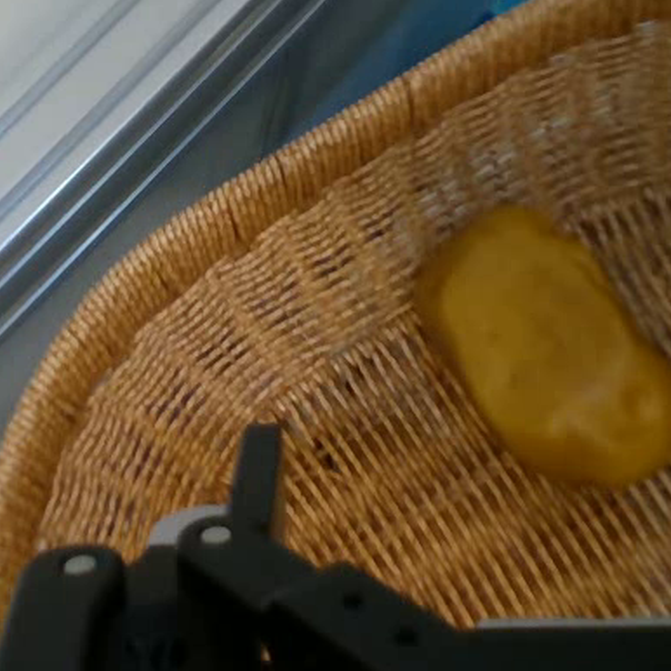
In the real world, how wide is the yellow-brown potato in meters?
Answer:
0.053
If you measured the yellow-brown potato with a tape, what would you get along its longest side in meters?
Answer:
0.092
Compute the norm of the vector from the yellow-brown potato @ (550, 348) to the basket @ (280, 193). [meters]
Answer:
0.093
